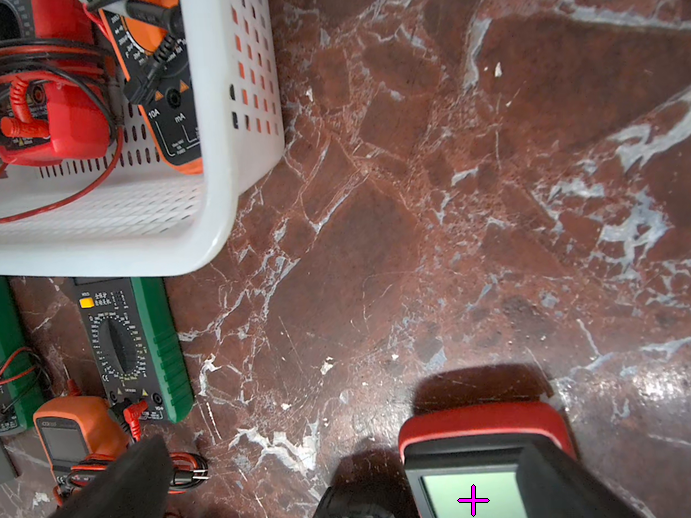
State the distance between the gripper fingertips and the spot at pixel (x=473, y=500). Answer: I estimate 146 millimeters.
